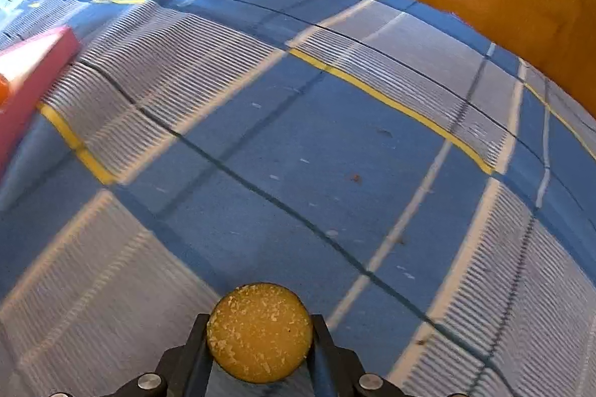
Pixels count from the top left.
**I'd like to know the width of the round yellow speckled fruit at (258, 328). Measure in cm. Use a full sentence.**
The round yellow speckled fruit at (258, 328) has a width of 3.6 cm.

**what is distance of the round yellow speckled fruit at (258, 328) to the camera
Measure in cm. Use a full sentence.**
In camera coordinates, the round yellow speckled fruit at (258, 328) has a depth of 10.1 cm.

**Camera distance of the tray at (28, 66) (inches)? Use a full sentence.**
The camera sees the tray at (28, 66) at a depth of 7.1 in.

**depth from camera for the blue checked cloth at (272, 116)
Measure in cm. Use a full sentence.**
The range from the camera to the blue checked cloth at (272, 116) is 17.4 cm.

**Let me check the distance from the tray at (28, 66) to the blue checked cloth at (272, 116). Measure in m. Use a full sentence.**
The vector from the tray at (28, 66) to the blue checked cloth at (272, 116) has a length of 0.222 m.

